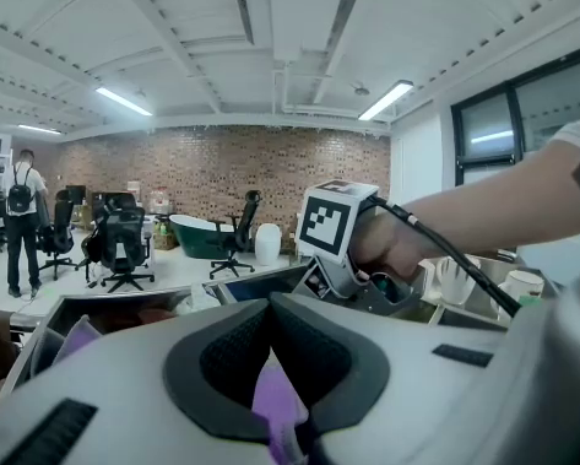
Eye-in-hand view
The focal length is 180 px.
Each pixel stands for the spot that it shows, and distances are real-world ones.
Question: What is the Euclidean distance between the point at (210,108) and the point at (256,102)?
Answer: Around 0.94 m

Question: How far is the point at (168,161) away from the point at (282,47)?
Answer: Around 3.01 m

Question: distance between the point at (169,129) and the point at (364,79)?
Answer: Around 3.63 m

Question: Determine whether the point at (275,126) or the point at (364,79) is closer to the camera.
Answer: The point at (364,79)

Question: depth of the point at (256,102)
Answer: Around 2.90 m

